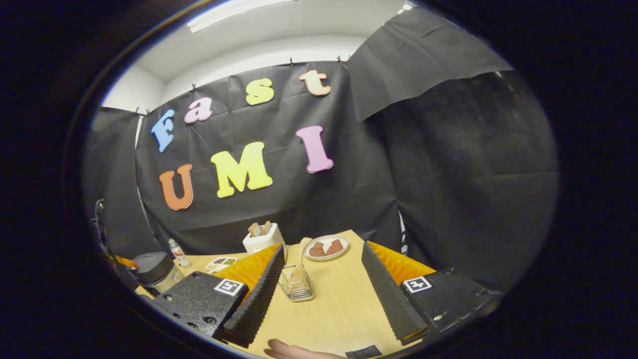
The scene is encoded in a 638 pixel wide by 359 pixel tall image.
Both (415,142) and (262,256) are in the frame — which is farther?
(415,142)

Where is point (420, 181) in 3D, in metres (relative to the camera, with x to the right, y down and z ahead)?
(0.541, -0.009, 0.721)

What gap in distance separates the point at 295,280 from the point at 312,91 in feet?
3.632

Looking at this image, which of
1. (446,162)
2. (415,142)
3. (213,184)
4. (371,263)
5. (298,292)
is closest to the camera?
(371,263)

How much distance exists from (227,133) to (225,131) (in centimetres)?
2.0

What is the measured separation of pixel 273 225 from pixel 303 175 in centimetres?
35.2

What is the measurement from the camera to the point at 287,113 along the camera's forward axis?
87.7 cm

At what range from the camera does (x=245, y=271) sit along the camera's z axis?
8.6 cm

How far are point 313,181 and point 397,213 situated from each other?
24.08 inches

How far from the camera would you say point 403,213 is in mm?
918

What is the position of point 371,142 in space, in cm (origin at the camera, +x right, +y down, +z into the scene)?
(32.5, -28.2, 91.7)

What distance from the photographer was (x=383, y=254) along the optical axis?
11.2cm

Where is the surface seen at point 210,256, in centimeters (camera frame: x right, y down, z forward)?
(-62.5, 48.2, 67.2)

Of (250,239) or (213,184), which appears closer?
(250,239)

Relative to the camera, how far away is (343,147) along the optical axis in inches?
36.57

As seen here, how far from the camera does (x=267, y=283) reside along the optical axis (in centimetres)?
8.5

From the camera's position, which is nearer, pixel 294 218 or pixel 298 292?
pixel 298 292

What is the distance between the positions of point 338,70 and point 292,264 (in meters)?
1.375

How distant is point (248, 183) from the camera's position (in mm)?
839

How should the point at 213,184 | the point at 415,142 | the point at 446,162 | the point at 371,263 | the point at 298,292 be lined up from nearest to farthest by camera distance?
1. the point at 371,263
2. the point at 298,292
3. the point at 446,162
4. the point at 415,142
5. the point at 213,184

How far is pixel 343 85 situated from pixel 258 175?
878 mm

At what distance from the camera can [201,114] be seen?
2.469 ft

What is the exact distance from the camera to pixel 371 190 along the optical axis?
95.0 centimetres
